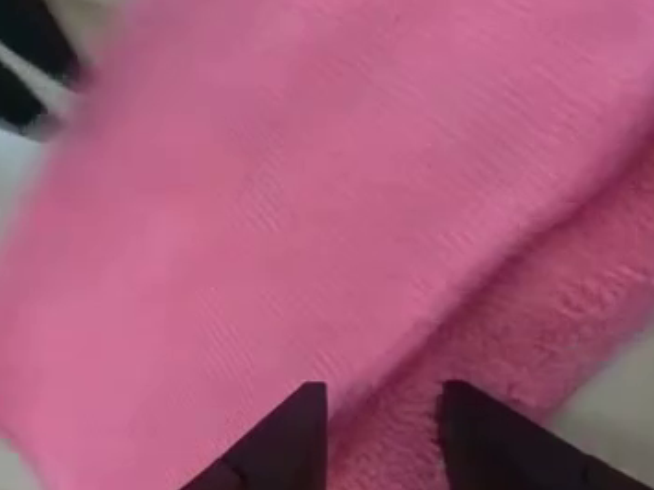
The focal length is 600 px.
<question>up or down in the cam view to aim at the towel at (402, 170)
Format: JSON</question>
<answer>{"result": "up"}</answer>
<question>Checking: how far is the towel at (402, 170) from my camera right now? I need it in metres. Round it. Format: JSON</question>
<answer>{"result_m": 0.12}</answer>
